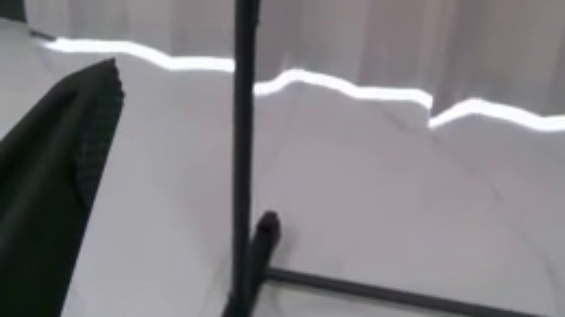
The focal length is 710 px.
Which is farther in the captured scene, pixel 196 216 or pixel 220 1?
pixel 220 1

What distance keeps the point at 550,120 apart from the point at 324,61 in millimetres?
534

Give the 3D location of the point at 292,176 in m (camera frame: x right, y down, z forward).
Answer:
(0.021, 0.033, 1.332)

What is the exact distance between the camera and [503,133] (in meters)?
1.514

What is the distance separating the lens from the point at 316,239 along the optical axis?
3.913ft

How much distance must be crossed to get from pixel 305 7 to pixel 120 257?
73.4 centimetres

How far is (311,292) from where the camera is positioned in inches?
42.67

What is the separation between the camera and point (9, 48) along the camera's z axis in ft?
5.411

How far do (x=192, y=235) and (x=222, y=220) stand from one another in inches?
2.43

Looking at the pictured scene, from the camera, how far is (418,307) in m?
1.065

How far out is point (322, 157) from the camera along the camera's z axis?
1.391 m

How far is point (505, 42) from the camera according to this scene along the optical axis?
1.529 metres

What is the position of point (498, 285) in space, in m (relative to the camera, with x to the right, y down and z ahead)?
(0.347, 0.202, 1.130)

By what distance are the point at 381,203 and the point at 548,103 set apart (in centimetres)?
55.0

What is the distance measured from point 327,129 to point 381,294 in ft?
1.575

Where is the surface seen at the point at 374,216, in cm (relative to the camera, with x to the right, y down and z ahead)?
(16.5, 10.0, 125.6)

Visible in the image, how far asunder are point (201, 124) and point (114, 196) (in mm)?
276

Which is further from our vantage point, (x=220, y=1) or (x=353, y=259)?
(x=220, y=1)

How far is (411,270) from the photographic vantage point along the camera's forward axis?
114.7 centimetres

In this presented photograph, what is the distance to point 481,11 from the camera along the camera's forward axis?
1.491 metres

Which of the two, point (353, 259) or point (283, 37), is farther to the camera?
point (283, 37)
